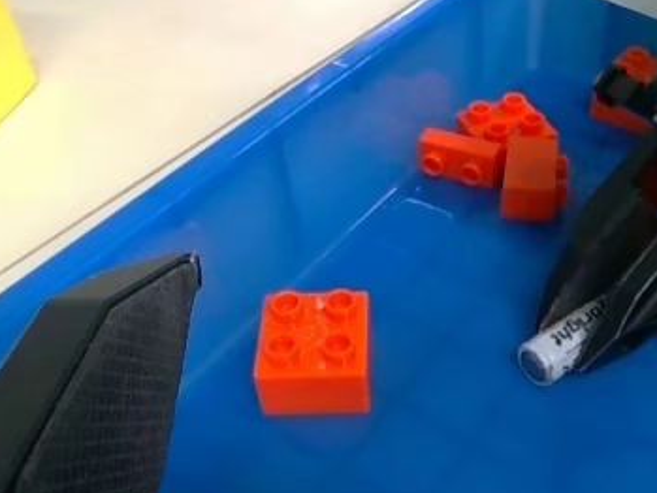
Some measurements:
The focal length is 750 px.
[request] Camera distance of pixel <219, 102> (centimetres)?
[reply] Approx. 34.5 centimetres
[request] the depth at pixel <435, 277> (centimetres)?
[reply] Approx. 24.6 centimetres
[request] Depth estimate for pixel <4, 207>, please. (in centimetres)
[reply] Approx. 30.5 centimetres
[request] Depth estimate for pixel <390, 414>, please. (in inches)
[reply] Approx. 8.3 inches
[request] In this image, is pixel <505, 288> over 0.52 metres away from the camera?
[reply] No
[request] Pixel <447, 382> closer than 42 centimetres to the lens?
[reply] Yes
